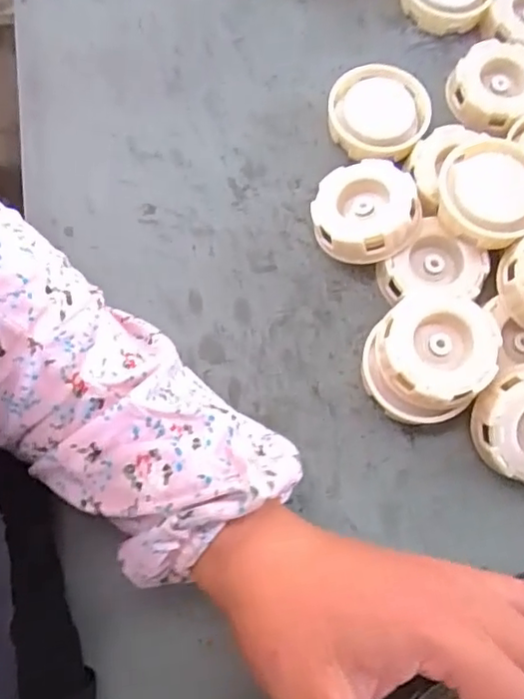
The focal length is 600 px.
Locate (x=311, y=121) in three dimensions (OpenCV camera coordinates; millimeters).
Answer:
(33, -149, 390)

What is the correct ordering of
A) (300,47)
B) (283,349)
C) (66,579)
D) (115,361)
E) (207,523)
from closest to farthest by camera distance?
1. (207,523)
2. (115,361)
3. (66,579)
4. (283,349)
5. (300,47)

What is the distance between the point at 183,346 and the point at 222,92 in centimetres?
17.6

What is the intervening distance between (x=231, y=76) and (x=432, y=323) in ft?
0.71

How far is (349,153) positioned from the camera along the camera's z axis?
0.37m

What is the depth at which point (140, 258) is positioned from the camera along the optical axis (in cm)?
36.5

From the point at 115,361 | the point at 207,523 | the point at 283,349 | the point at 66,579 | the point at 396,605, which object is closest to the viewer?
the point at 396,605

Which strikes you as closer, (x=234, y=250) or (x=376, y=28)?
(x=234, y=250)

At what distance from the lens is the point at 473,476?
0.33 meters

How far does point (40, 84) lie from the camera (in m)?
0.39

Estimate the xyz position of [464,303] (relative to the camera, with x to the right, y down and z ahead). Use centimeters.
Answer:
(10.8, -2.5, 32.0)

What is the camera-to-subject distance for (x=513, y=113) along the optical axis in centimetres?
38.4

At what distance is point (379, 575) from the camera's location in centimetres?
23.3

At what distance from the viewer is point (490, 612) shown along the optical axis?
0.24 meters

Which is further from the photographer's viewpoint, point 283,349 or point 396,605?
point 283,349

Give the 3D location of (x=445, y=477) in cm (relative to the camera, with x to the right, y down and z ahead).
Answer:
(10.1, 7.0, 33.3)

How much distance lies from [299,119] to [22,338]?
232 mm

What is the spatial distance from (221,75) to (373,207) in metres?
0.14

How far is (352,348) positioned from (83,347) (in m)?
0.15

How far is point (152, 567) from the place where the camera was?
24.9 cm

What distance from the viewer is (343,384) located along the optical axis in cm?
34.5

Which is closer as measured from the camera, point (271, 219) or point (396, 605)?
point (396, 605)

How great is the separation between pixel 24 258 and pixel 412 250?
0.22 meters
